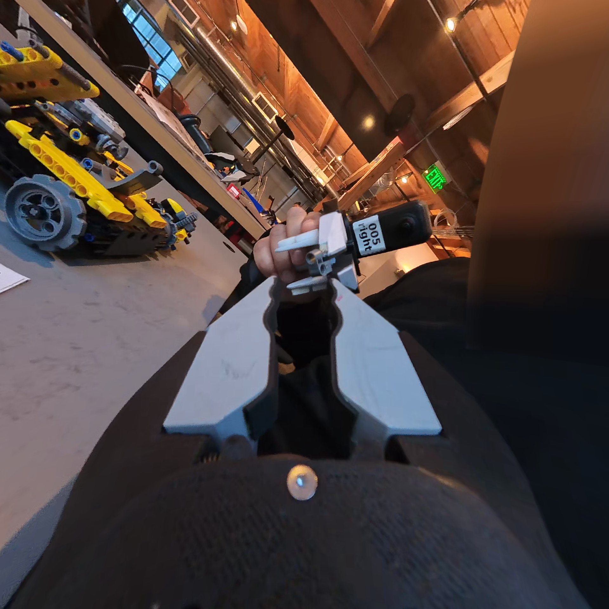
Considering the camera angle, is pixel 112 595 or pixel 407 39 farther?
pixel 407 39

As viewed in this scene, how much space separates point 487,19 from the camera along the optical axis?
7.696 ft

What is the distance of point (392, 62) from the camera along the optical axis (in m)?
3.380

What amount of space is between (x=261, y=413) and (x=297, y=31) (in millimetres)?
4780

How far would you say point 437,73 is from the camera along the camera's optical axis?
310.5 cm

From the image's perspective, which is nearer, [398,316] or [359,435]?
[359,435]

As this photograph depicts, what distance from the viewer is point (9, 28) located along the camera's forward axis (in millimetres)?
795

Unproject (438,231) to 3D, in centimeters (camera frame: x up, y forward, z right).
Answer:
(130.9, 459.5, 241.0)

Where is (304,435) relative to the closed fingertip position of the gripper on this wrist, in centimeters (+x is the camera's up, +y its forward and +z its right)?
(-13.8, 8.7, 0.1)

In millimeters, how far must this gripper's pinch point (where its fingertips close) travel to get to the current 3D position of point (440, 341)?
186

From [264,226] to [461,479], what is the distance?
2.366ft

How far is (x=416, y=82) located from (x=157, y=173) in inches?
181.51

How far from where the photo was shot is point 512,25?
7.352ft

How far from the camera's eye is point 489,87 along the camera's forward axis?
2.474 meters

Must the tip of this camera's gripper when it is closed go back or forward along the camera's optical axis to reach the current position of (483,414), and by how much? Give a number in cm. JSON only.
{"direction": "back", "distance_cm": 8.6}

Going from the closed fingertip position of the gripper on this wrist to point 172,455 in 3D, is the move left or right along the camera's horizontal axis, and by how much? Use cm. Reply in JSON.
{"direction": "left", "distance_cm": 3.0}

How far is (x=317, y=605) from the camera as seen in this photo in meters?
0.037

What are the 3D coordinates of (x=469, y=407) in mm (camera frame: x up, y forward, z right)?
(-27, 68, 44)

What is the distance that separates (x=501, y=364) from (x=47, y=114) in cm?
43.1

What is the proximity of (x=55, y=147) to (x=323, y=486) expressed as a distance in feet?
0.807

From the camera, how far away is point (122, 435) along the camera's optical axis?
6.1 centimetres

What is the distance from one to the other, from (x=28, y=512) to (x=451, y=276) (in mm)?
389

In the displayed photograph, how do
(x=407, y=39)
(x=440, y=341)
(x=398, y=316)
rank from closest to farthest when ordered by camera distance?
(x=440, y=341) < (x=398, y=316) < (x=407, y=39)

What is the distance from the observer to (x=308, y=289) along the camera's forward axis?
0.211 metres

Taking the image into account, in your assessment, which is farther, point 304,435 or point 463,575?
point 304,435

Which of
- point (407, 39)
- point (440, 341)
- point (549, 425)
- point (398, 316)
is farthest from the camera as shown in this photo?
point (407, 39)

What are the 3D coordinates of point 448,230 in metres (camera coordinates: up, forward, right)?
(1.303, 4.476, 2.531)
